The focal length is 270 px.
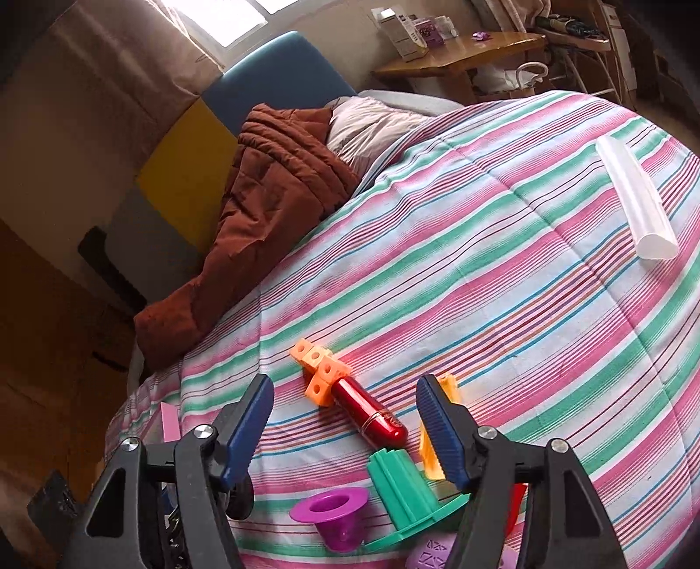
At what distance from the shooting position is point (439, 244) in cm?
23.9

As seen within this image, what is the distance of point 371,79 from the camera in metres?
0.785

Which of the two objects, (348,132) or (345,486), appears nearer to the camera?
(345,486)

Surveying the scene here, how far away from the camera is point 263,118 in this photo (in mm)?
406

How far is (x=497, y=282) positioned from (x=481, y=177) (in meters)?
0.138

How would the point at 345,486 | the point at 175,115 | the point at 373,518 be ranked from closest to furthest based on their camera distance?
the point at 373,518 → the point at 345,486 → the point at 175,115

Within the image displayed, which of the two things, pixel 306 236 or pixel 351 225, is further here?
pixel 306 236

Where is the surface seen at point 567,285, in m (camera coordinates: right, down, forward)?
(0.169, -0.016, 0.151)

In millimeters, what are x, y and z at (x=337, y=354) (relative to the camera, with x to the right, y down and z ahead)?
(-6, 45, 244)

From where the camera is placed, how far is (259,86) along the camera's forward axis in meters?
0.576

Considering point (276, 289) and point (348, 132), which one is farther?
point (348, 132)

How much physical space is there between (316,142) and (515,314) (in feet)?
1.283

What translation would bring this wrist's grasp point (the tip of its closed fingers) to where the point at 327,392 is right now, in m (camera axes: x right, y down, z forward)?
(-0.014, 0.034, 0.082)

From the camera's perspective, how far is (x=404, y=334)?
0.714 feet

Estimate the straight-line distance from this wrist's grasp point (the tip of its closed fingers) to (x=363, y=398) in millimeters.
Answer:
66

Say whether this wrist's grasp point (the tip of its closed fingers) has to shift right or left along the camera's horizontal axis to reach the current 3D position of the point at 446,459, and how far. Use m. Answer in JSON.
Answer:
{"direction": "right", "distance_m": 0.033}

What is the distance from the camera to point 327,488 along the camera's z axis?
0.595ft

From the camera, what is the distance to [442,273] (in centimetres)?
22.4

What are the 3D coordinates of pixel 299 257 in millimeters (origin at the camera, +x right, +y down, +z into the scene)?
(-59, -65, 355)

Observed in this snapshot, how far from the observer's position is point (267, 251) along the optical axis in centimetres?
35.6

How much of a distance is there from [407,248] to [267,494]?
275mm

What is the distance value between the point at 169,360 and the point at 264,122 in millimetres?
482

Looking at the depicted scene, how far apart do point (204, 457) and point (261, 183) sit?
16.21 inches

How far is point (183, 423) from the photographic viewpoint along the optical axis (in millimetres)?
318

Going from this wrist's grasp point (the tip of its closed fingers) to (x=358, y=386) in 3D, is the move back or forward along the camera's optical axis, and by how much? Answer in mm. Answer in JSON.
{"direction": "forward", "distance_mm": 69}

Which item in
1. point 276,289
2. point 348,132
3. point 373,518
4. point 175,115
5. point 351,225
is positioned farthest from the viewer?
point 175,115

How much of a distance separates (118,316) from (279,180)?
1500mm
